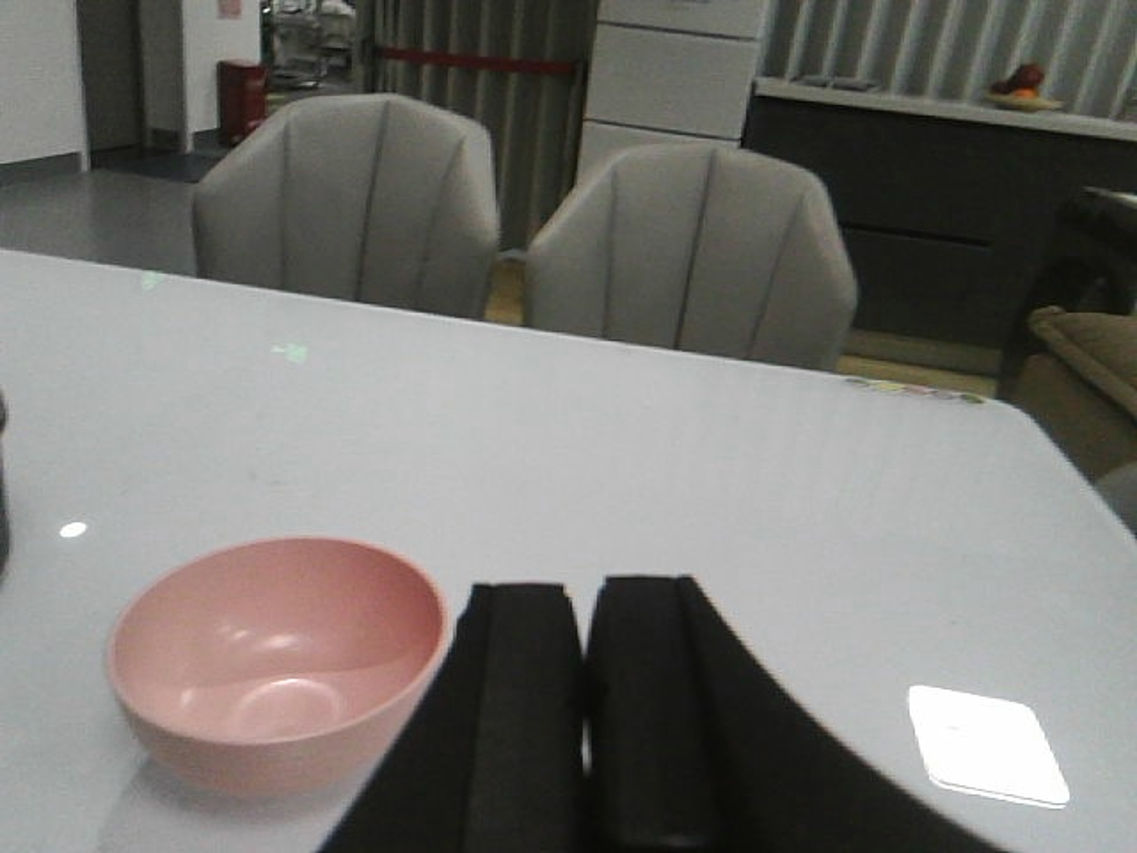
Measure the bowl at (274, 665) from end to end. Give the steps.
Real size ≈ 12.5 cm
Opposite edges: (123, 710), (446, 618)
Apparent size = √((446 - 123)² + (710 - 618)²) = 336 px
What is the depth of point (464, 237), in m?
1.271
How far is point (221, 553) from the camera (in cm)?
40.1
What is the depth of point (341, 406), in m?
0.704
